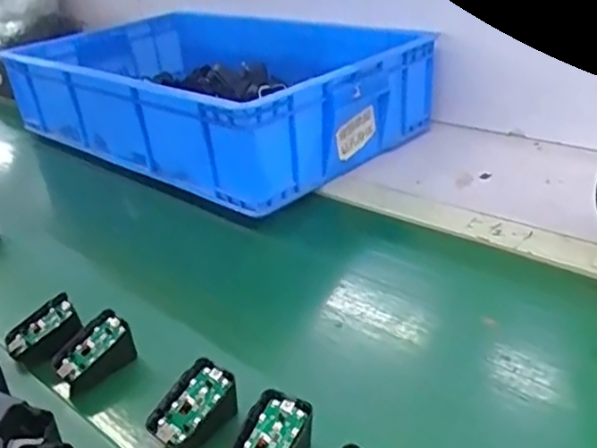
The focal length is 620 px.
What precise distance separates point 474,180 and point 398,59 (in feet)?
0.66

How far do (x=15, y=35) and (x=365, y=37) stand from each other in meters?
0.96

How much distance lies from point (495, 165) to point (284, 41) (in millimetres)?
457

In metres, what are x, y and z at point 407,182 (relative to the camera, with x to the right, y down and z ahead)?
(0.143, -0.054, 0.816)

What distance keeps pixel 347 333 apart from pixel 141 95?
1.516ft

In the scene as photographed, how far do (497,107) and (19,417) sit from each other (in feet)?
2.67

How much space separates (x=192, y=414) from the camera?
0.47m

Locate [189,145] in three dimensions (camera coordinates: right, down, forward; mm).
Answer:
(-140, -101, 800)

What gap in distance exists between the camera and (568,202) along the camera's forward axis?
0.73 meters

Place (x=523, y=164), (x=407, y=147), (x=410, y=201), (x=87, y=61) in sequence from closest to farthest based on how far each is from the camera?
(x=410, y=201) < (x=523, y=164) < (x=407, y=147) < (x=87, y=61)

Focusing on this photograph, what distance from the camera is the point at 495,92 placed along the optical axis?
3.213ft

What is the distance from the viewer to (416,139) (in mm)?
949

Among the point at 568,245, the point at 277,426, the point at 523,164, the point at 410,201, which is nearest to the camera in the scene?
the point at 277,426

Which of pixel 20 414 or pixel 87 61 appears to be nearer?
pixel 20 414

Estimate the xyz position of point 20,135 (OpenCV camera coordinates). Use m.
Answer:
(-0.731, -0.232, 1.631)

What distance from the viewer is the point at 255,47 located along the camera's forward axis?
1.15 meters

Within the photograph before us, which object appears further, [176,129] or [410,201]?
[176,129]

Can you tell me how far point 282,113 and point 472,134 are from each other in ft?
1.13

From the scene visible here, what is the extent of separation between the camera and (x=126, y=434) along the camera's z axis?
0.49 meters

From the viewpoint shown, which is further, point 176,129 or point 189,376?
point 176,129

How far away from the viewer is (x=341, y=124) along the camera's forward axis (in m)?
0.81

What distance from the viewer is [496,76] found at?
38.30 inches

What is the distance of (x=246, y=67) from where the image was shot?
3.837 feet
